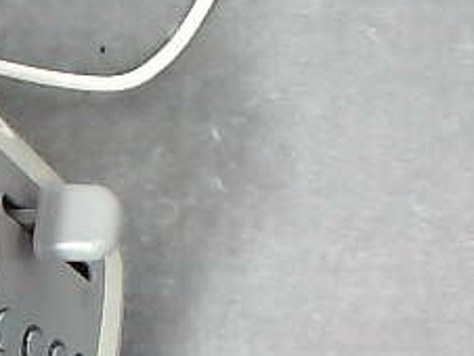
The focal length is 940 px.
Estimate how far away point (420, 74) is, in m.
0.469
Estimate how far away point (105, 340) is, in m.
0.400
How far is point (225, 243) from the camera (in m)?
0.450
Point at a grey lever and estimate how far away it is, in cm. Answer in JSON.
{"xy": [76, 218], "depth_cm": 31.2}
